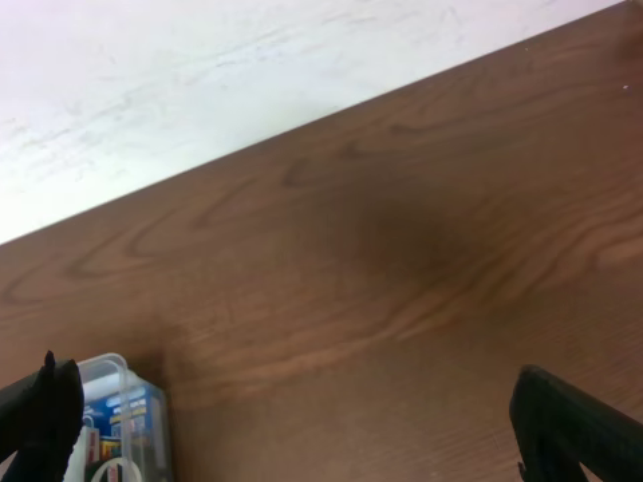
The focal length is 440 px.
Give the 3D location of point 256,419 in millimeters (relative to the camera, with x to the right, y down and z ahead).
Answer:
(-69, 187, 450)

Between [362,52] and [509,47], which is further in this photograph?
[509,47]

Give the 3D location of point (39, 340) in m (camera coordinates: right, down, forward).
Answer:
(-0.374, 0.132, 0.551)

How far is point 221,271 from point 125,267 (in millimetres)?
146

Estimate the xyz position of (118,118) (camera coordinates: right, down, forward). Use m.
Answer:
(-0.262, -0.158, 0.543)

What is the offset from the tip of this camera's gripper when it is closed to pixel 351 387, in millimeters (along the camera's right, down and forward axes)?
(36, 116, 354)

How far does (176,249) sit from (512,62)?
53.9cm

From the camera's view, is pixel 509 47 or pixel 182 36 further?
pixel 509 47

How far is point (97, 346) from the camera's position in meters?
0.529

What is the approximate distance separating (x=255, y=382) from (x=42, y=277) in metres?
0.370

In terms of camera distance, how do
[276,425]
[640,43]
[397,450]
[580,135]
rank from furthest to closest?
[640,43], [580,135], [276,425], [397,450]

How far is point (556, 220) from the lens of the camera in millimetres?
496

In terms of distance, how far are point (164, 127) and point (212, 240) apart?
0.547 feet

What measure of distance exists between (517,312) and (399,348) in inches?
4.91

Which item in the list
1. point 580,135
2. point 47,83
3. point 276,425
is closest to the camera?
point 276,425

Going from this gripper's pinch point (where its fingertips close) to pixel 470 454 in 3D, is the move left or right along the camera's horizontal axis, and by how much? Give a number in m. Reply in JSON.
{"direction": "right", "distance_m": 0.140}

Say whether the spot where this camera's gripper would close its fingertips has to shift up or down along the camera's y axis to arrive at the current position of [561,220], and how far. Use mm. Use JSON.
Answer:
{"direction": "up", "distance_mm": 57}

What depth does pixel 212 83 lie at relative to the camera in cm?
54.7

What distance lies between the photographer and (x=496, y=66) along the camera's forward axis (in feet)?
2.067

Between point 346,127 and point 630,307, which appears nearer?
point 630,307

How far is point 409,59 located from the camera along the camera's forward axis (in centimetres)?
61.2

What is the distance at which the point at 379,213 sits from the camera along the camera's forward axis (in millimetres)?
545

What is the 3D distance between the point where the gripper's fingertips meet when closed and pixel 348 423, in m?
0.369

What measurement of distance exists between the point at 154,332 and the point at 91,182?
0.252m

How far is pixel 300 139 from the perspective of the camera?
2.080 ft

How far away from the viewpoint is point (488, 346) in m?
0.443

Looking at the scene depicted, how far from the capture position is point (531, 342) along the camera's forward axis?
43.8cm
